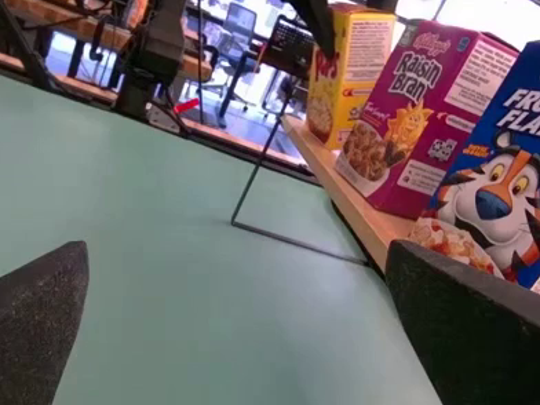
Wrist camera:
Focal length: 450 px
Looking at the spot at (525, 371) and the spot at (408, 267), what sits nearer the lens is the spot at (525, 371).
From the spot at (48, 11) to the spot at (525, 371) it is 89.2cm.
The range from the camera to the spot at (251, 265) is 41.8cm.
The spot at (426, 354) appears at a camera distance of 10.0cm.
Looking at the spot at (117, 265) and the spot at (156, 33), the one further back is the spot at (156, 33).
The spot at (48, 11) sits 76.4cm from the camera.
